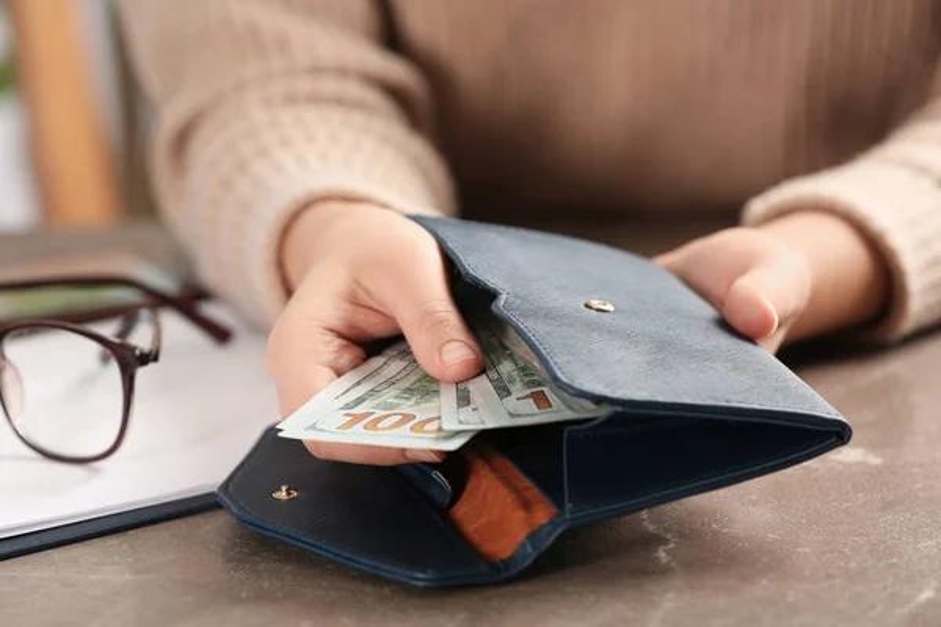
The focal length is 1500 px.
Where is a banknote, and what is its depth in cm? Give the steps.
Position in the image: (378, 408)
Edge pixels: (278, 425), (474, 431)
Size in the image = √((474 − 278)² + (431 − 425)²) = 196 px
Real size ≈ 6.7 cm
Distance from the camera = focal length × real size ÷ size in the image = 1500 × 6.7 ÷ 196 = 51.3 cm
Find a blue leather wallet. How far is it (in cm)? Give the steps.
Position in the image: (557, 466)
Edge pixels: (251, 527), (759, 348)
Size in the image = √((759 − 251)² + (527 − 348)²) = 539 px
Real size ≈ 17.7 cm
Distance from the camera = focal length × real size ÷ size in the image = 1500 × 17.7 ÷ 539 = 49.3 cm
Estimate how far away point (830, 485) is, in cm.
54.9
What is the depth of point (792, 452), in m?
0.485
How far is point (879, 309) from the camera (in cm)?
73.7
